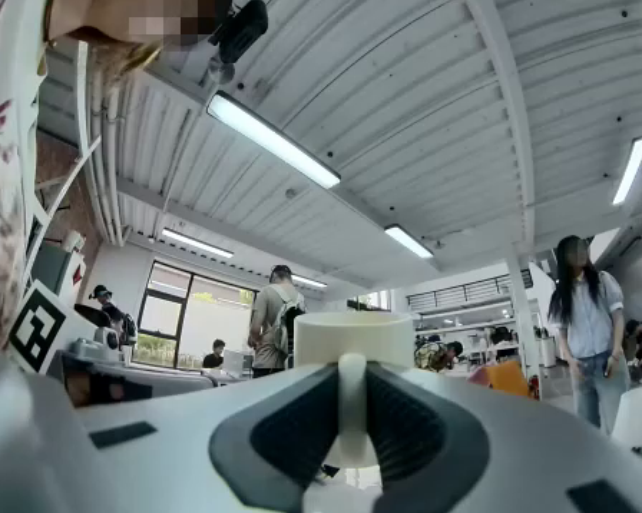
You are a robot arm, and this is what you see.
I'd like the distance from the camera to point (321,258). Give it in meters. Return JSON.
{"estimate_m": 4.56}

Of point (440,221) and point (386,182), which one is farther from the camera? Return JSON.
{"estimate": "point (440,221)"}

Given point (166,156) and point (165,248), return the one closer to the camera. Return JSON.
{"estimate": "point (166,156)"}

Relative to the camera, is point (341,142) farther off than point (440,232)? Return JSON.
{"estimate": false}

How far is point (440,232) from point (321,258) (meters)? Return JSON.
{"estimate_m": 2.41}

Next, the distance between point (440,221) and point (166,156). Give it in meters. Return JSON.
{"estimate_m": 3.82}

